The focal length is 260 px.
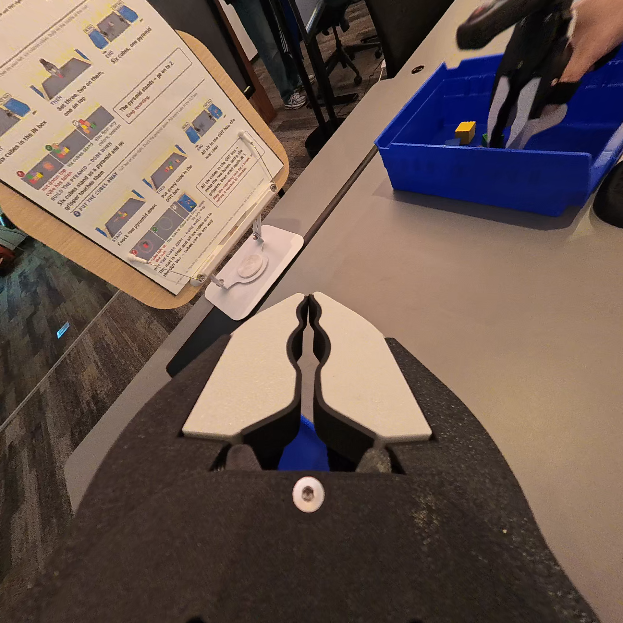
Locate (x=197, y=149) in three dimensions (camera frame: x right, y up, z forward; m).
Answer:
(-0.165, 0.236, 0.380)

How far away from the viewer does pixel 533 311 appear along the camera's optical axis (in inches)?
12.51

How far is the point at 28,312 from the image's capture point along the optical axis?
3262 mm

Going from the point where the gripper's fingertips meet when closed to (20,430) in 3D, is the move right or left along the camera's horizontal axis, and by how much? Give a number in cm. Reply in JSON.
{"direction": "left", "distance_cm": 227.4}

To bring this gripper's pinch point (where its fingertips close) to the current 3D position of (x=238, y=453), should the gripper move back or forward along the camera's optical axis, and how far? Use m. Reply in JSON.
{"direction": "back", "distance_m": 0.085}

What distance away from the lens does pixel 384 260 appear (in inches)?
17.52

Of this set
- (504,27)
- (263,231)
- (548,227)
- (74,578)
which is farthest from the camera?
(263,231)

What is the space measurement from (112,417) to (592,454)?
29.09 inches

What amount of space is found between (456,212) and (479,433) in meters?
0.46

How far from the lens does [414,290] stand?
0.40m

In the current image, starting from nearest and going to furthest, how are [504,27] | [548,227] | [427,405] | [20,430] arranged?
[427,405] → [504,27] → [548,227] → [20,430]

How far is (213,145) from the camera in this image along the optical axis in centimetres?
39.0

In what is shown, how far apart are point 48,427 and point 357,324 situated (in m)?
2.77

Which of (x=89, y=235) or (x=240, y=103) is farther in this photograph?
(x=240, y=103)

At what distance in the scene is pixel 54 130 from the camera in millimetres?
302

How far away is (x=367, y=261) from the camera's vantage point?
45.8 cm

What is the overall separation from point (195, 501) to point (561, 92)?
1.695 ft

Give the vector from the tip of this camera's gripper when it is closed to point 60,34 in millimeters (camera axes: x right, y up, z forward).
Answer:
(-286, 310, 155)

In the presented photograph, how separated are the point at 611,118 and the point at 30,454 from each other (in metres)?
3.09

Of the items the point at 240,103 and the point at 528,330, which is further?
the point at 240,103

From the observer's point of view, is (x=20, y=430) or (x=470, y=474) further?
(x=20, y=430)

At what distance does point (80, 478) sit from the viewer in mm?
492

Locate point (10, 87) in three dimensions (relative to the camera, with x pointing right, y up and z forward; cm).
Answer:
(-32.8, 24.4, 28.5)

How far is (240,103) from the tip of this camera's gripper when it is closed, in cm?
41.9

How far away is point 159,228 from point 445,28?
106.0 cm

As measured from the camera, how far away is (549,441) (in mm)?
259

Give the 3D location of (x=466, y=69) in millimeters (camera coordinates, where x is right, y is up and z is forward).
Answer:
(268, 418, 452)
